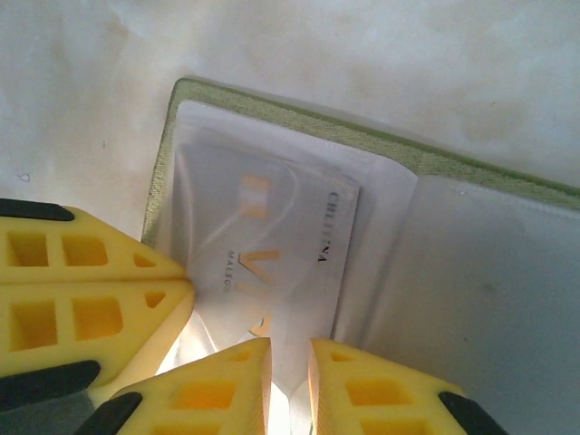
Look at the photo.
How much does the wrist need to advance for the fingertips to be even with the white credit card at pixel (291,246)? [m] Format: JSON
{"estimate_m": 0.014}
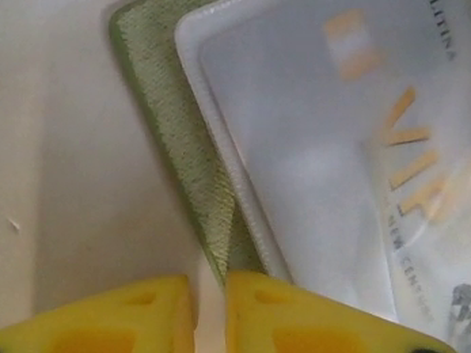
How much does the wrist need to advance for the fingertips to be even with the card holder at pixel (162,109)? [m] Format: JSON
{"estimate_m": 0.011}
